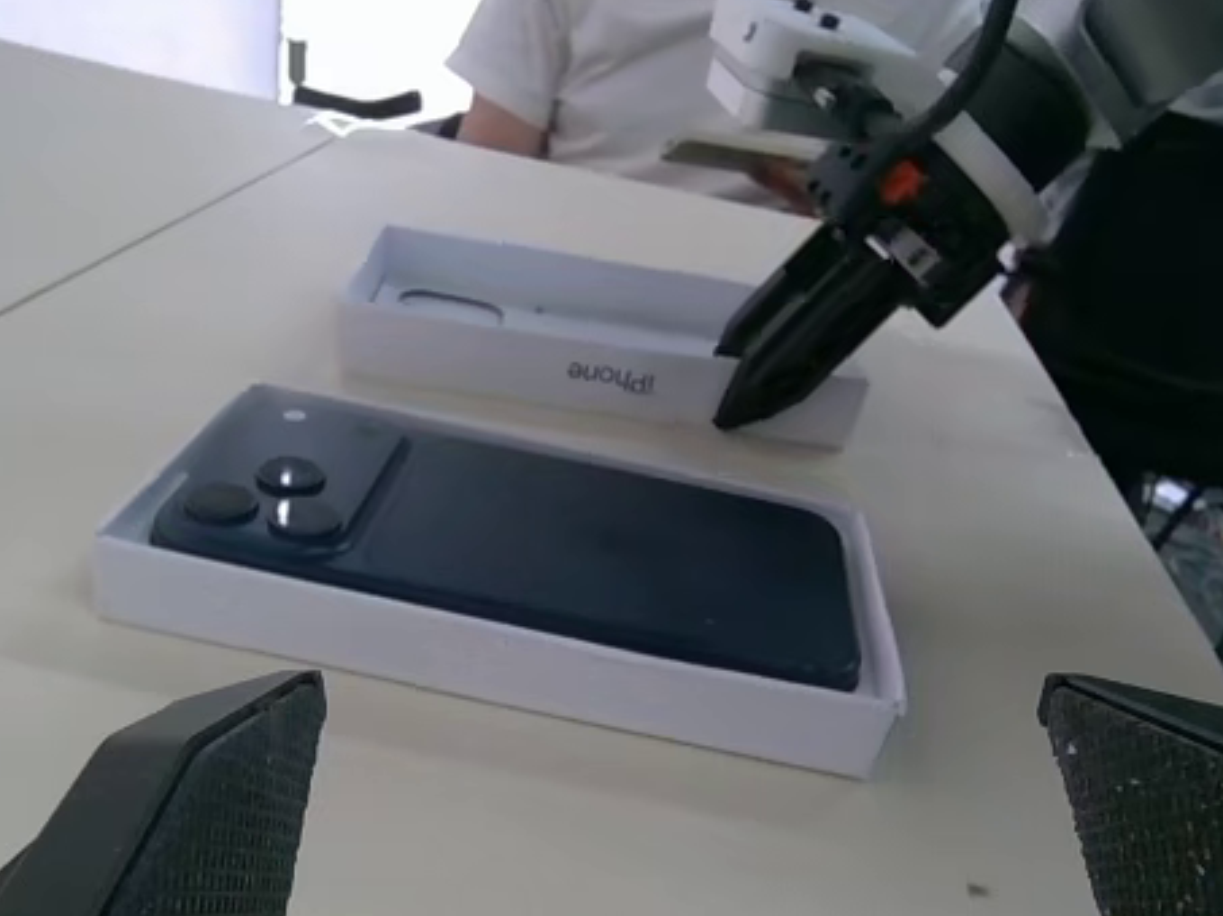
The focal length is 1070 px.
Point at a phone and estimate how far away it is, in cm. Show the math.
Position in the image: (314, 490)
Endpoints: (192, 462), (851, 608)
Size in pixels = sqrt((851 - 192)^2 + (608 - 462)^2) = 675 px
Actual size: about 16.1 cm
Depth = focal length * actual size / size in pixels = 1070 * 16.1 / 675 = 25.5 cm
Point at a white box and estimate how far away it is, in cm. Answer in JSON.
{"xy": [573, 360], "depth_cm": 37.6}
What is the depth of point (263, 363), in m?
0.375
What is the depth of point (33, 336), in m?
0.354
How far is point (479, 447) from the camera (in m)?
0.287
